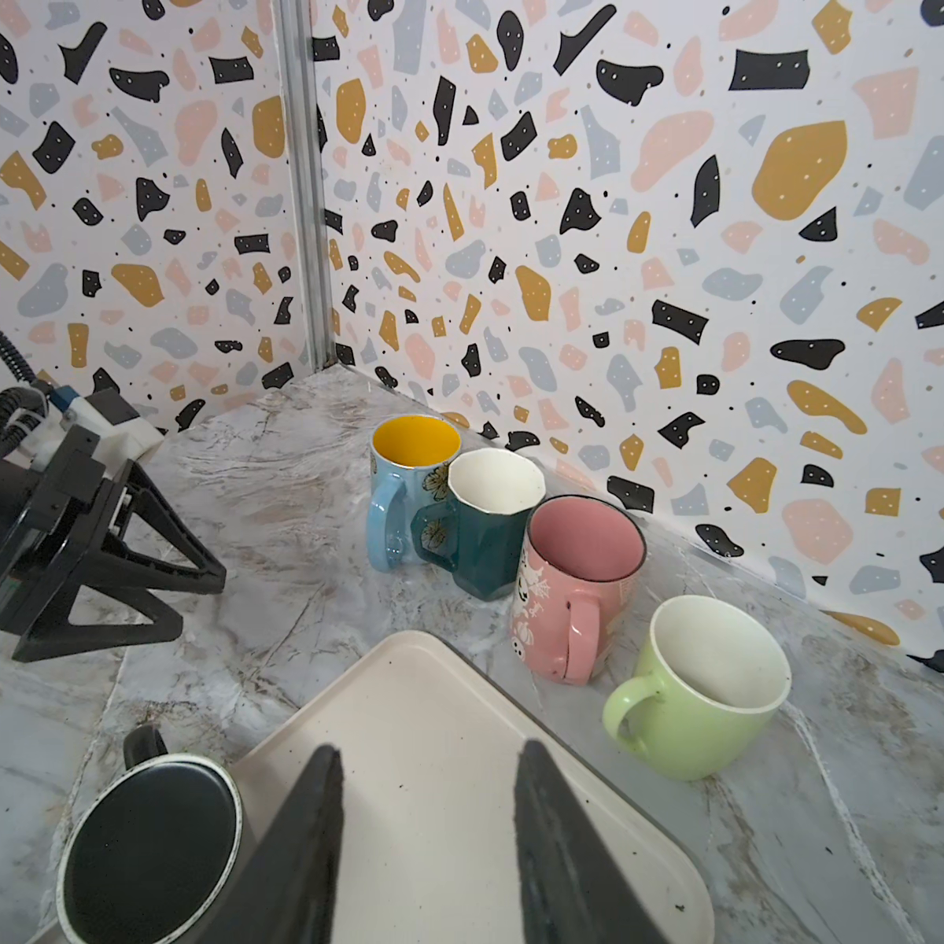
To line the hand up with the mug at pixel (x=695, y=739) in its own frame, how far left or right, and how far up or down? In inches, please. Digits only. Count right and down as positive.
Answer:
[6.6, 7.9]
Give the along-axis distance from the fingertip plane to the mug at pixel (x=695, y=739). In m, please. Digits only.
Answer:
0.159
